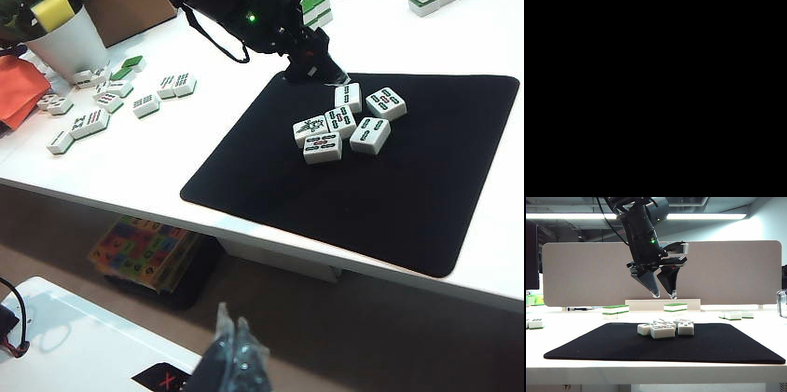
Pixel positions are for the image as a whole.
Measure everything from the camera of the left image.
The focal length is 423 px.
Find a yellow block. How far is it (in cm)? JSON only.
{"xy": [52, 8], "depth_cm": 89.6}
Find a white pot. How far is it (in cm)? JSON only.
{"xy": [66, 40], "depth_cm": 93.3}
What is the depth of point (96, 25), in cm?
108.2
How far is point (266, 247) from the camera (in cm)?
49.5
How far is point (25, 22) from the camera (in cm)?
90.5
